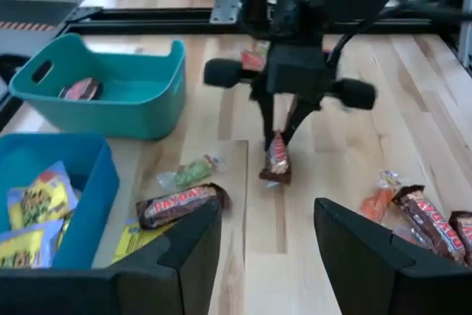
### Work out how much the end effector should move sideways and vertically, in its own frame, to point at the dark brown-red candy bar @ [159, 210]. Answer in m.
Left: 0.098 metres, then down: 0.095 metres

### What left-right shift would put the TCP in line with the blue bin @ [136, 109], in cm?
Left: 13.3 centimetres

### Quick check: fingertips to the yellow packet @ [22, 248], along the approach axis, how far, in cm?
13.5 centimetres

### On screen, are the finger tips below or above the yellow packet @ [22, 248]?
Above

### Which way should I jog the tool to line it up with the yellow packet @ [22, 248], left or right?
Left

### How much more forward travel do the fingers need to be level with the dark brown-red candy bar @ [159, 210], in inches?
6.4 inches

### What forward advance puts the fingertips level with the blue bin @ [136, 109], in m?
0.228 metres

